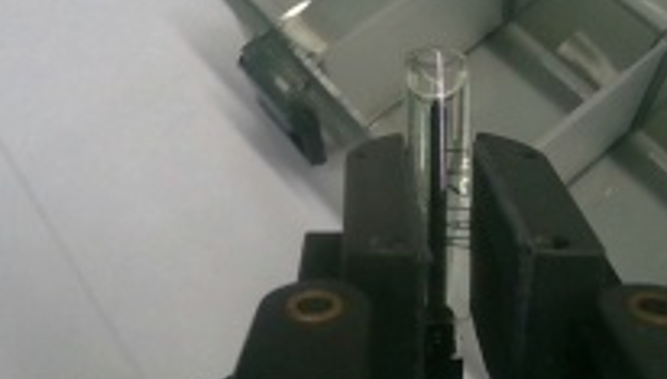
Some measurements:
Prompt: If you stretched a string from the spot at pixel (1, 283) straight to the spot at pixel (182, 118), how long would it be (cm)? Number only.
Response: 6.6

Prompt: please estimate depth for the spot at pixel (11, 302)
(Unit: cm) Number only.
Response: 19.3

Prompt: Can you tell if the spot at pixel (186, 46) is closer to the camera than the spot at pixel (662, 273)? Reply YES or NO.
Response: NO

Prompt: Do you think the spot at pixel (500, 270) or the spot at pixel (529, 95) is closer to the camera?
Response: spot at pixel (500, 270)

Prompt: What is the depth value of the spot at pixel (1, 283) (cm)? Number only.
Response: 19.6

